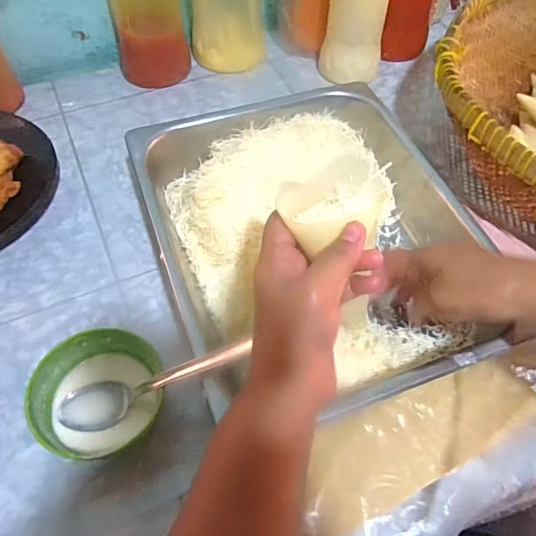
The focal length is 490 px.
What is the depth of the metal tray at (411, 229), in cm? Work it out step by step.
Opposite edges: (209, 406), (487, 235)
True size ~ 29.4 cm
Size in pixels = sqrt((487 - 209)**2 + (406 - 235)**2) = 326 px
Distance = focal length * true size / size in pixels = 490 * 29.4 / 326 = 44.2 cm
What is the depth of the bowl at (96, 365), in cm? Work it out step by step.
Opposite edges: (25, 393), (164, 393)
True size ~ 10.3 cm
Size in pixels = 164 - 25 = 139 px
Distance = focal length * true size / size in pixels = 490 * 10.3 / 139 = 36.3 cm
